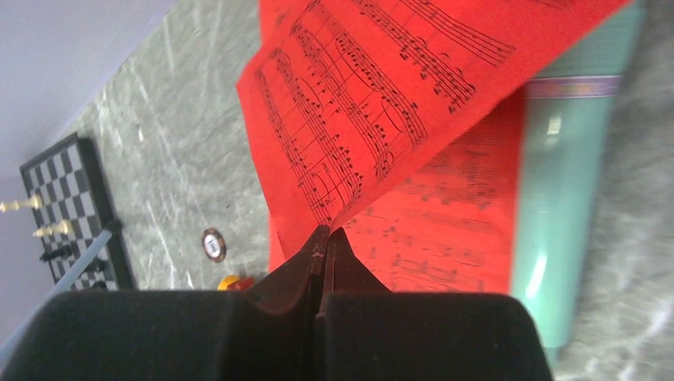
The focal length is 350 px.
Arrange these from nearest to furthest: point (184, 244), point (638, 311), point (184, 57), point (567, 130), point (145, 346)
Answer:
point (145, 346) < point (567, 130) < point (638, 311) < point (184, 57) < point (184, 244)

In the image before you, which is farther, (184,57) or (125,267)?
(125,267)

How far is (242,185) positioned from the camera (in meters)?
0.343

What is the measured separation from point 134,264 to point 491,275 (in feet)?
1.677

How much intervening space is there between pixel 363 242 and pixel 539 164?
14.1cm

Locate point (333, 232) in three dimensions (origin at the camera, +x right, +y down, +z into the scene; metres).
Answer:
(-0.004, 0.017, 0.130)

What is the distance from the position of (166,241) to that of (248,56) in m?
0.280

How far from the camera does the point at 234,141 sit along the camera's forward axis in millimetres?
336

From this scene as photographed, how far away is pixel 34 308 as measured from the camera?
715 millimetres

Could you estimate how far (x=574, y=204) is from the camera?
6.48 inches

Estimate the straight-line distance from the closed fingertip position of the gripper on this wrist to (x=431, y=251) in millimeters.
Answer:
116

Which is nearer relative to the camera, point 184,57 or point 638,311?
point 638,311

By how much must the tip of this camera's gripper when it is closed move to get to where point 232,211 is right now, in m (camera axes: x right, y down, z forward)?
(-0.110, 0.005, 0.211)

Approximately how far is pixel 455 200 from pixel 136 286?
518 mm

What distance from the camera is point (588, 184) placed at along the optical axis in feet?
0.529

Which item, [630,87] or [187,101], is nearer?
[630,87]

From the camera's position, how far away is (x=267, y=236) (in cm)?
33.7

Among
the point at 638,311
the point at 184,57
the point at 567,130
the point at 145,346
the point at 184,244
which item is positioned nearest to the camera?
the point at 145,346

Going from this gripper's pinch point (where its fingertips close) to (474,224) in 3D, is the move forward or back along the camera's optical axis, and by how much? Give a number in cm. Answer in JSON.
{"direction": "forward", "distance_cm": 7.1}

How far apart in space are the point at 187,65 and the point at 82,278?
1.575ft

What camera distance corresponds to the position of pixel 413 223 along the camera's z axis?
24.5 cm

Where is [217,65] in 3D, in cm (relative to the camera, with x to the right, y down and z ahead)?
(-12.1, -11.8, 32.9)

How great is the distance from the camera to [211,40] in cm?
32.6

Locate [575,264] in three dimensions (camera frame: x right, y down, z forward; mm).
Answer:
(116, 38, 171)

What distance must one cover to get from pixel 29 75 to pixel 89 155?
13.7 centimetres

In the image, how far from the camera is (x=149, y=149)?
430 mm

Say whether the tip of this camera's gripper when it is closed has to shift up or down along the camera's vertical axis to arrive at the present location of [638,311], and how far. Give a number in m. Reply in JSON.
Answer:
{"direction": "down", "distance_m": 0.047}
